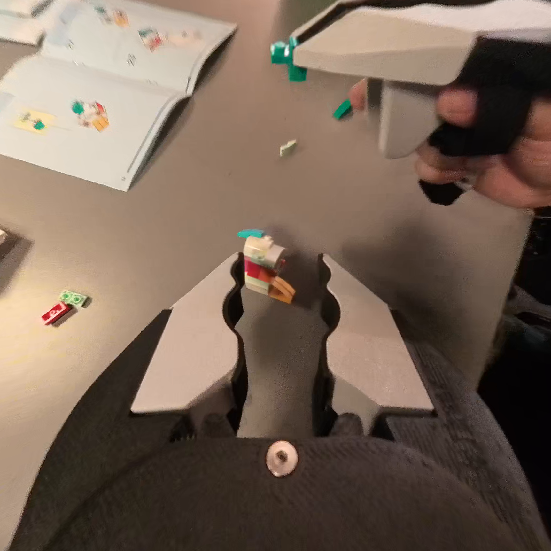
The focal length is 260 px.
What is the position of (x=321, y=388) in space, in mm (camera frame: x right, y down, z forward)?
(30, 74, 164)

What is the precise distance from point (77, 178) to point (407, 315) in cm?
28.9

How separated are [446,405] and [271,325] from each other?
127mm

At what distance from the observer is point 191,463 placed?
0.049 metres

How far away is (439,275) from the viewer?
194mm

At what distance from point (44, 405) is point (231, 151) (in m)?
0.233

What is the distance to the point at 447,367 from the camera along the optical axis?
7.0 centimetres

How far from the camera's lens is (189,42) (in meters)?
0.283

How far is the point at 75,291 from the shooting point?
7.46 inches

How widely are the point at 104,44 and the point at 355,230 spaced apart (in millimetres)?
323

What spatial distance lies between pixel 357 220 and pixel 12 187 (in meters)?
0.286

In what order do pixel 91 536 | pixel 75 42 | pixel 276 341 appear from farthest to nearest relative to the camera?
pixel 75 42, pixel 276 341, pixel 91 536

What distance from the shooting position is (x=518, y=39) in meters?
0.085

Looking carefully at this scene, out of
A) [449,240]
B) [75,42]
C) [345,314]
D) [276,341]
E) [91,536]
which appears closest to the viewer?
[91,536]

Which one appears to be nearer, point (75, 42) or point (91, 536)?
point (91, 536)

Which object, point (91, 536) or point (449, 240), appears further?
point (449, 240)

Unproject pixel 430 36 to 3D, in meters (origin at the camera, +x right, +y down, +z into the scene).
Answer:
(0.056, -0.085, 0.092)

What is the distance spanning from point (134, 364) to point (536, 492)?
0.263m

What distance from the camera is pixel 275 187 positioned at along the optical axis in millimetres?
226

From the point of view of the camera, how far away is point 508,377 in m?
0.225

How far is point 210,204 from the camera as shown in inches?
8.61

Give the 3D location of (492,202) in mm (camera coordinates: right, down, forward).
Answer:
(192, -64, 221)
